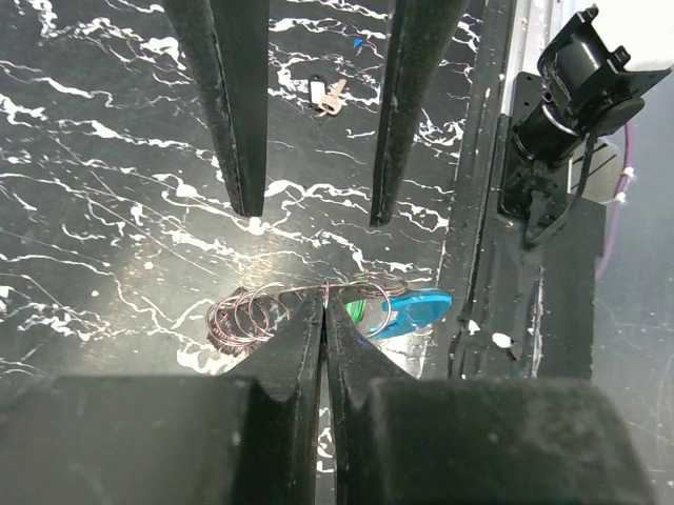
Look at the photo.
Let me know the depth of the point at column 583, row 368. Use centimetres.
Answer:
37.4 centimetres
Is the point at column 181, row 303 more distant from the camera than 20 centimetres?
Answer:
yes
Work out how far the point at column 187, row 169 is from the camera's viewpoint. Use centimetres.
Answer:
40.4 centimetres
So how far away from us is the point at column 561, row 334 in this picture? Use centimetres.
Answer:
38.4 centimetres
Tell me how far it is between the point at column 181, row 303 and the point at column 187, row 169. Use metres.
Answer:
0.135 metres
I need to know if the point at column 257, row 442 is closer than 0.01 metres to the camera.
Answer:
no
